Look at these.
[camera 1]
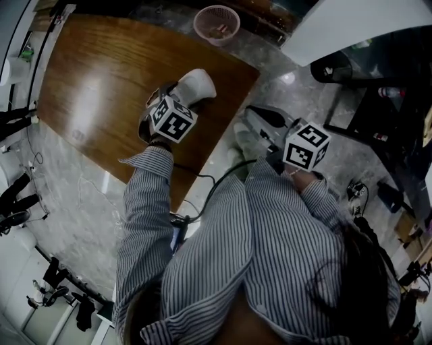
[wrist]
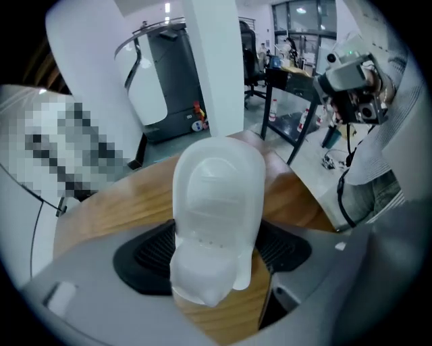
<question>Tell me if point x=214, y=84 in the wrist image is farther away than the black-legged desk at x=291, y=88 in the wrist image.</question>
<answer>Nope</answer>
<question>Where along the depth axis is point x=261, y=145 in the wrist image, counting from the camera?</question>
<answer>Roughly 21.5 cm.</answer>
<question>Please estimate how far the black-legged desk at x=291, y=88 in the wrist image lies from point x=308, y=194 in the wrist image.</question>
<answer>It comes to 87.5 cm.</answer>
